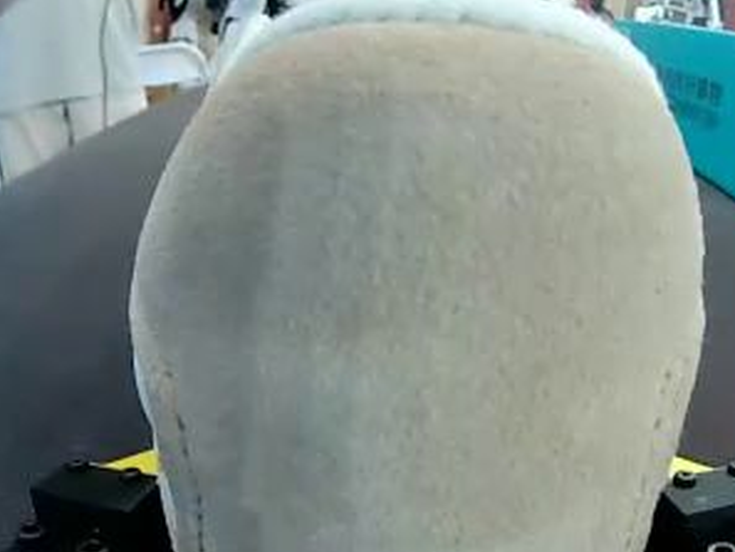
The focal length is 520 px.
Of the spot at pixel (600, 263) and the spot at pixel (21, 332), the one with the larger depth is the spot at pixel (21, 332).
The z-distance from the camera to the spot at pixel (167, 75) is 71 inches.
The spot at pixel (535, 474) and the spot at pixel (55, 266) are 11 inches apart.
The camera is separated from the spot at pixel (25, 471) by 5 inches.
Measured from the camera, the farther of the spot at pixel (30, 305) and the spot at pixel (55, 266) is the spot at pixel (55, 266).
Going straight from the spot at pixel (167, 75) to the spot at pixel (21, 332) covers 75 inches.
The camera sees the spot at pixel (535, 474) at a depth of 2 inches.
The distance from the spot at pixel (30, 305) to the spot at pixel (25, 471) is 4 inches.
